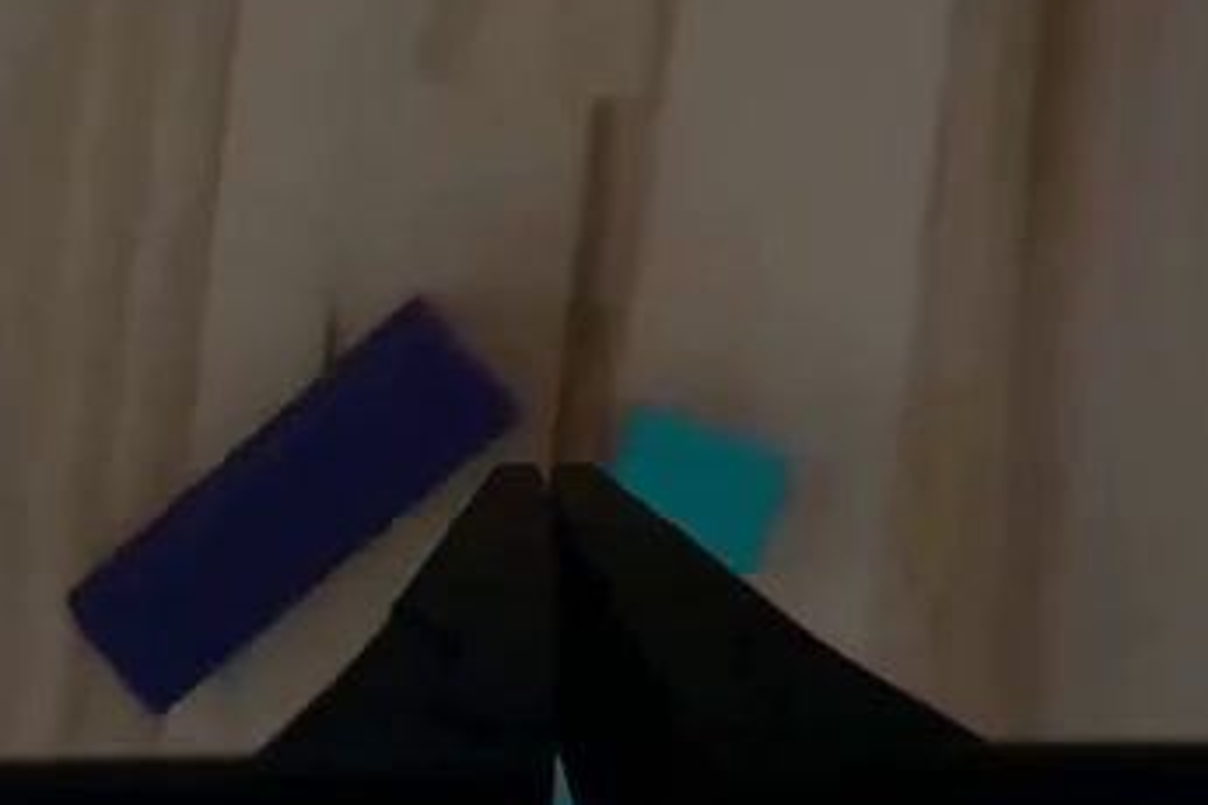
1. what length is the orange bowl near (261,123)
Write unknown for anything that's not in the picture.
unknown
